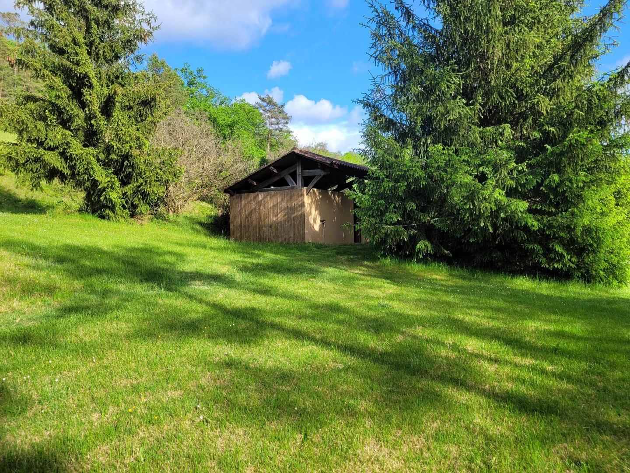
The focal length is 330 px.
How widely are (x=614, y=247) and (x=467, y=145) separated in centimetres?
476

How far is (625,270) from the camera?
9078 millimetres

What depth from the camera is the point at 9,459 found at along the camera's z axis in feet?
6.68

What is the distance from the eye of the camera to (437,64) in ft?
36.1

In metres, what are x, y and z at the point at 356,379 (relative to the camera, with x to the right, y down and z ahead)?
(0.39, 1.33, 3.09)

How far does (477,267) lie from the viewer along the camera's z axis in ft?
35.6

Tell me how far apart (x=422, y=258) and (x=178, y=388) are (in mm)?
9823

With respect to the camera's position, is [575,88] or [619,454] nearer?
[619,454]

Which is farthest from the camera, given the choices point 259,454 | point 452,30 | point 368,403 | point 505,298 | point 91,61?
point 91,61

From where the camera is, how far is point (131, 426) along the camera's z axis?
2398 millimetres

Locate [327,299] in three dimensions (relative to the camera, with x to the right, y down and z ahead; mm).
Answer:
(228, 1191, 6273)

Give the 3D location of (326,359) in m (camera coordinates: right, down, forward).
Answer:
(0.12, 1.32, 3.55)

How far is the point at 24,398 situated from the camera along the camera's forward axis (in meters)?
2.69

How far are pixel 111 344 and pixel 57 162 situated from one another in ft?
45.8

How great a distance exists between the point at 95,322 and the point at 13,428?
2.37 metres

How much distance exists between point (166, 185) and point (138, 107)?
3922 millimetres

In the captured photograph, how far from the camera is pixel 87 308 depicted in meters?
5.09

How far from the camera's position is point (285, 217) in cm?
1647

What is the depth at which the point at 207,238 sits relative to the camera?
1582 centimetres

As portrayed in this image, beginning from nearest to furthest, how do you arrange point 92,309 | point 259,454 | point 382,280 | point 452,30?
1. point 259,454
2. point 92,309
3. point 382,280
4. point 452,30

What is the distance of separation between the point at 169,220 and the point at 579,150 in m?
18.8

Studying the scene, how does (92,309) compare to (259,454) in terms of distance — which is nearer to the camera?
(259,454)

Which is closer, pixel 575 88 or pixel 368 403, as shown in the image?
pixel 368 403
